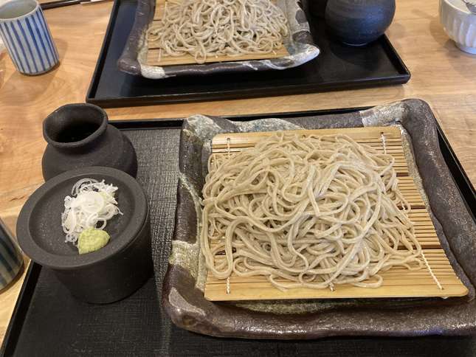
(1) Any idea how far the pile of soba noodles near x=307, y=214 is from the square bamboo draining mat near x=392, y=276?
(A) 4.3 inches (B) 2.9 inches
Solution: B
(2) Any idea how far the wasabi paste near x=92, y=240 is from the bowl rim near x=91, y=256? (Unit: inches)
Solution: 0.5 inches.
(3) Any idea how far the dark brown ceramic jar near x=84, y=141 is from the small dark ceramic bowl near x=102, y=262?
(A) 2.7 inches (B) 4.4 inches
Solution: B
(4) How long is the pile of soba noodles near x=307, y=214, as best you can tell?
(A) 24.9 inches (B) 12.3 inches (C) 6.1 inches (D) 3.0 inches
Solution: C
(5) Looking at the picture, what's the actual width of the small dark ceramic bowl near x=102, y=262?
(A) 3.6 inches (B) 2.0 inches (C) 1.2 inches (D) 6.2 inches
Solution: A
